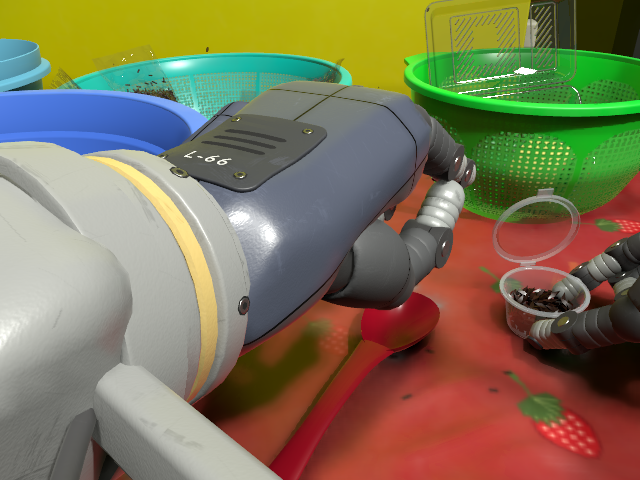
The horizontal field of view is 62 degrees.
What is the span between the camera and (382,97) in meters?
0.166

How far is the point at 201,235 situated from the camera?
101 mm

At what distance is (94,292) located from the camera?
70 mm

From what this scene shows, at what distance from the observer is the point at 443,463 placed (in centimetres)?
24.9

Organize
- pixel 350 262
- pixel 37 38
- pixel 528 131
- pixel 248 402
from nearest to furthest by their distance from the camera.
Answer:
pixel 350 262
pixel 248 402
pixel 528 131
pixel 37 38

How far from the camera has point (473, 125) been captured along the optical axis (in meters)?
0.388

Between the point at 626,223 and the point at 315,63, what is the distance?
1.191ft

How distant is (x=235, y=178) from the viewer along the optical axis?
12.1 cm

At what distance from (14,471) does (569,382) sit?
289 mm

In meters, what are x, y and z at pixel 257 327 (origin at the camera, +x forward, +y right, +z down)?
(0.117, -0.014, 0.019)

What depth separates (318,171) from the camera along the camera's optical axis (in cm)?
13.4

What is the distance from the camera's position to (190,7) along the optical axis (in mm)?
759

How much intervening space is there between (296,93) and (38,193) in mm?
106

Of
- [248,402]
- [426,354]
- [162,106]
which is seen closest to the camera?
[248,402]

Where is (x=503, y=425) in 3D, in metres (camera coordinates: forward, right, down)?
(0.266, 0.092, 0.093)

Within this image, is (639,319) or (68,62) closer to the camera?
(639,319)

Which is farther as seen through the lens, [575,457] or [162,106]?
[162,106]

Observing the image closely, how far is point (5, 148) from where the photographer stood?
0.086 metres

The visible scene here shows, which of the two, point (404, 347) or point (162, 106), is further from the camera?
point (162, 106)

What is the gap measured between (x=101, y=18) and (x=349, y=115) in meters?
0.777

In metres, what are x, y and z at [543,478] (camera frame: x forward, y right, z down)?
(0.241, 0.102, 0.108)

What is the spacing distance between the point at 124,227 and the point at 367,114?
92 mm

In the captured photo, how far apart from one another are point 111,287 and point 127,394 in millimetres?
15
